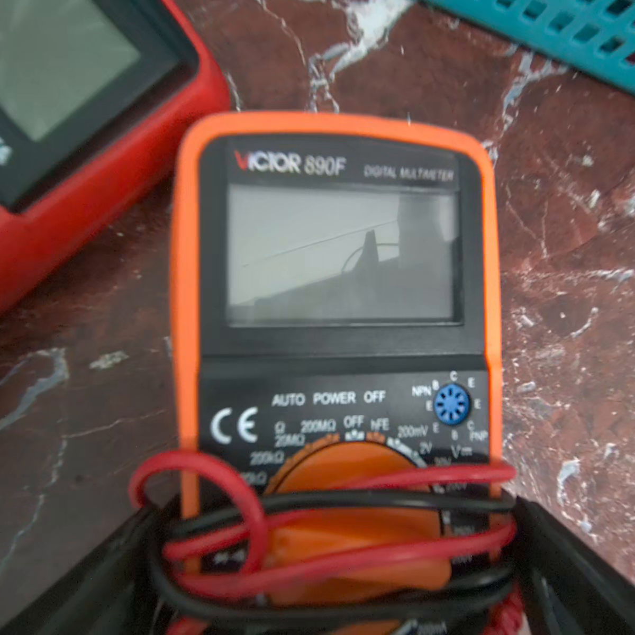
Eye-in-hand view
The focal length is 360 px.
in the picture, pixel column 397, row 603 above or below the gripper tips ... below
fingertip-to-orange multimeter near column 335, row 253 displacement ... left by 1 millimeter; up by 62 millimeters; forward by 18 millimeters
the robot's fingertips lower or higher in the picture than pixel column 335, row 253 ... lower
